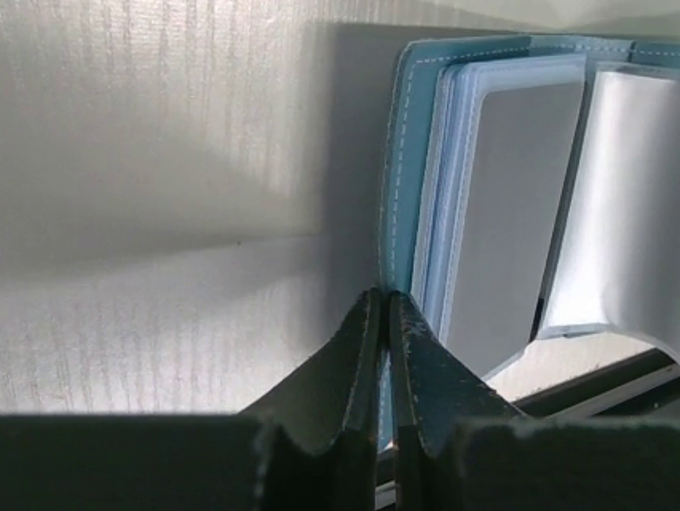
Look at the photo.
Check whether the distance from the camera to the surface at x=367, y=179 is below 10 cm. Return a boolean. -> False
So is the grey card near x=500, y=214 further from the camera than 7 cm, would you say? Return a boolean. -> True
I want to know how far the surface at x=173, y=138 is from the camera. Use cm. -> 12.9 cm.
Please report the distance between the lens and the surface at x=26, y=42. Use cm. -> 10.9 cm.
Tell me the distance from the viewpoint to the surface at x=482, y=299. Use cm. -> 17.2 cm.
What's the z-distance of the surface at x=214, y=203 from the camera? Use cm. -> 14.0 cm.
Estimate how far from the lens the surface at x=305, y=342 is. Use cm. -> 17.1 cm.
